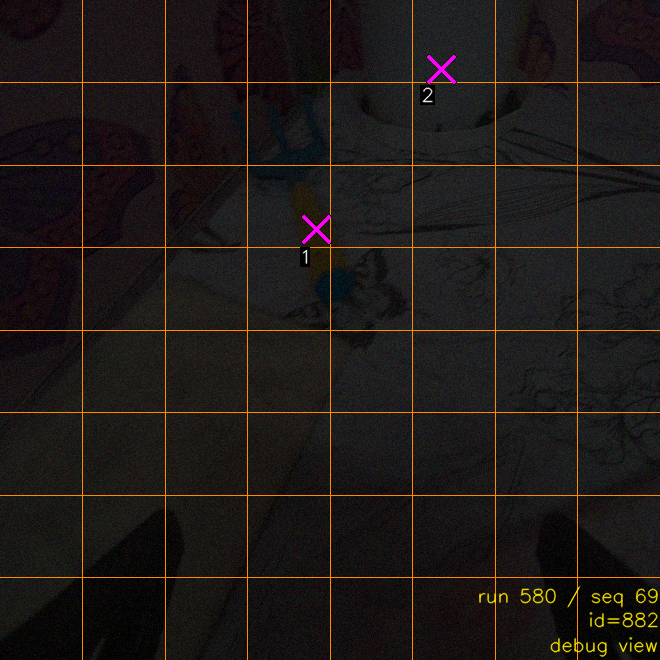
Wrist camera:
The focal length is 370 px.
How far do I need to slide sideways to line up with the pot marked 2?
right: 60 millimeters
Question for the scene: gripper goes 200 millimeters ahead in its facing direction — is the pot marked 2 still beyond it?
yes
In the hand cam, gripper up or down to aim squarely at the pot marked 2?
up
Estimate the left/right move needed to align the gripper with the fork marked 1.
left: 31 millimeters
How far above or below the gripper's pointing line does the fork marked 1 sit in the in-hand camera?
up: 30 millimeters
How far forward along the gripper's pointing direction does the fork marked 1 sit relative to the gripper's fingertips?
~183 millimeters
